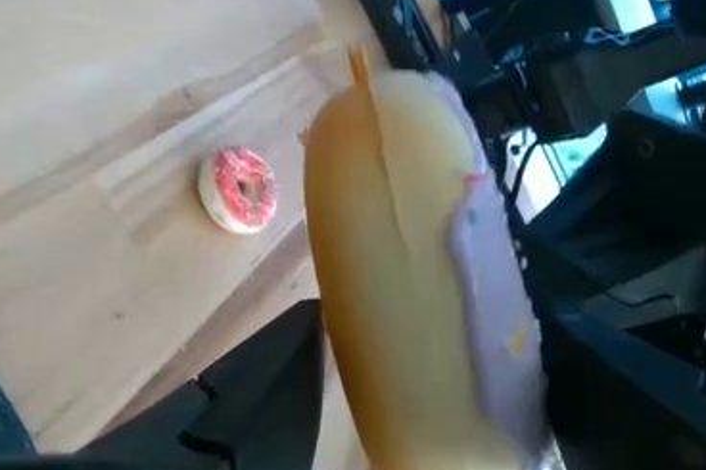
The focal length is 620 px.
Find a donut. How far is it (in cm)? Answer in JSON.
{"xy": [417, 275], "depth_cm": 8.6}
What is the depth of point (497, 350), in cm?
8.9
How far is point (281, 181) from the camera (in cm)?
38.6
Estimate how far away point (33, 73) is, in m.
0.268
